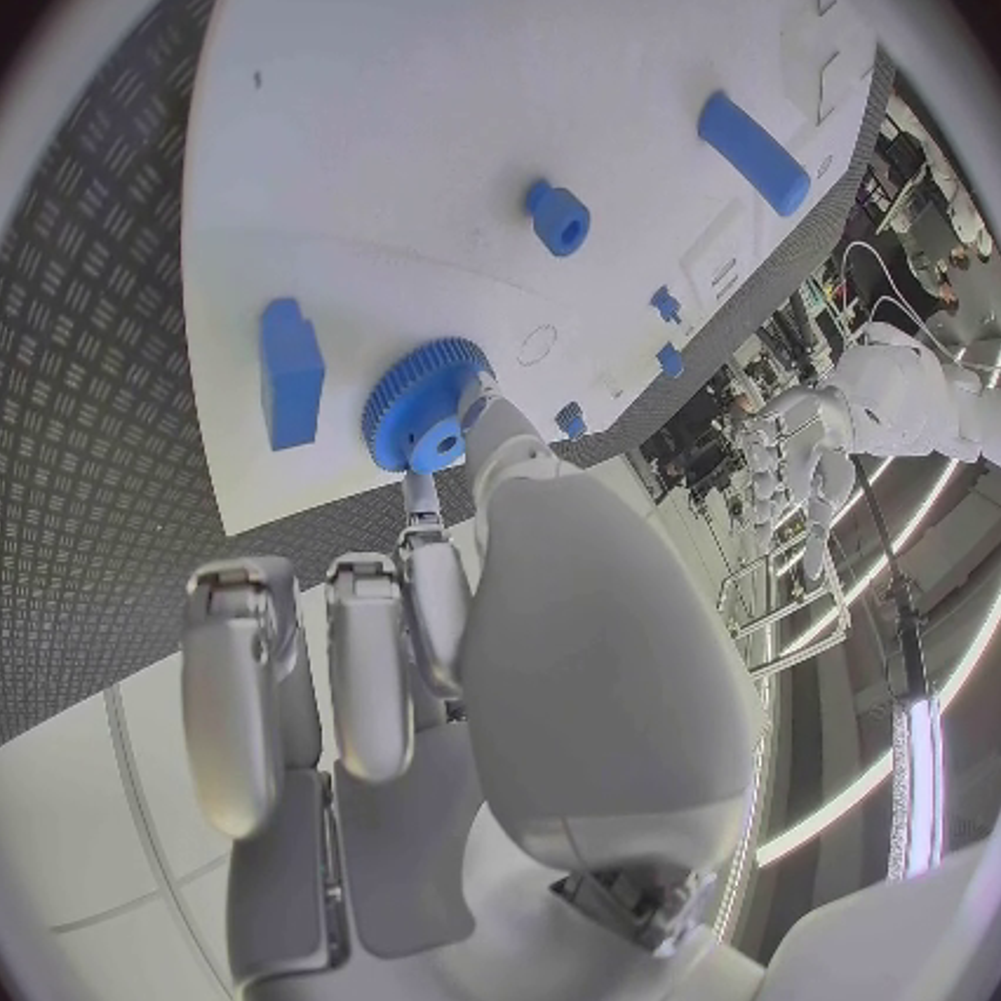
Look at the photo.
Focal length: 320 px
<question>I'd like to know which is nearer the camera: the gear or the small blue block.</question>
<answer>the small blue block</answer>
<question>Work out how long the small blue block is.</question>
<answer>3.3 centimetres</answer>
